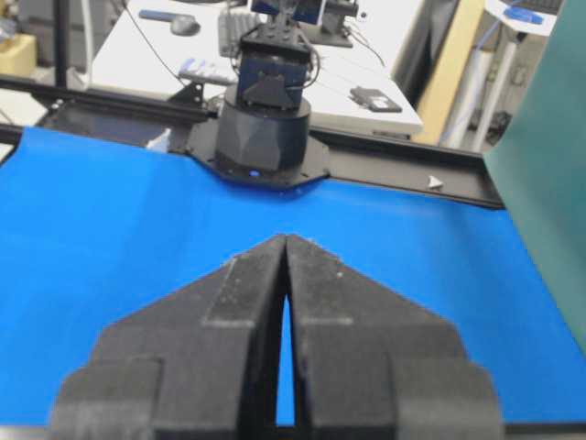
Input: Tell me the distance between the point at 140,46 and the point at 362,61. [millimeters] Return JSON.
Output: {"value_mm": 528}
Input: Tell me the distance between the point at 542,390 and the point at 37,213. [millimeters] Return JSON.
Output: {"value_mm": 541}
Input: Tell me the distance between the point at 460,297 and the point at 166,17. [millimeters] Return JSON.
Output: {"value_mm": 1028}
Input: Please report the distance between the lens and the point at 59,209. [millimeters] Return JSON.
Output: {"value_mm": 650}
